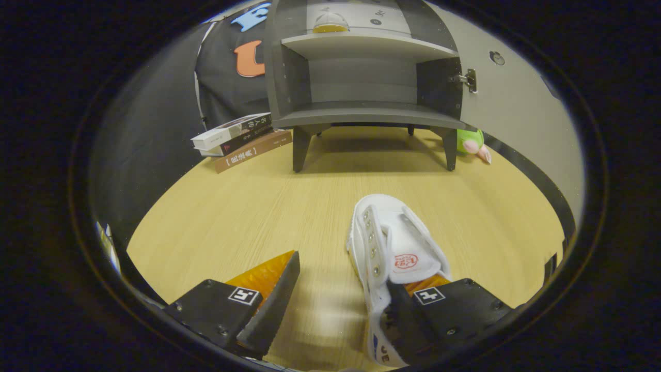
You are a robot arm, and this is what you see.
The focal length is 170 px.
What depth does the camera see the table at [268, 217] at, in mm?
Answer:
239
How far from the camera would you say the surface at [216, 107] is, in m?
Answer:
0.587
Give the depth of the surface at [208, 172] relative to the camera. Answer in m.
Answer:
0.409
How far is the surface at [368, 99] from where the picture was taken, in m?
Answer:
0.472
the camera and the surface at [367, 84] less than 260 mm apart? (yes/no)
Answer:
No.
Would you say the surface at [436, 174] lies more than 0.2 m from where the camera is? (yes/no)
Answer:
Yes.
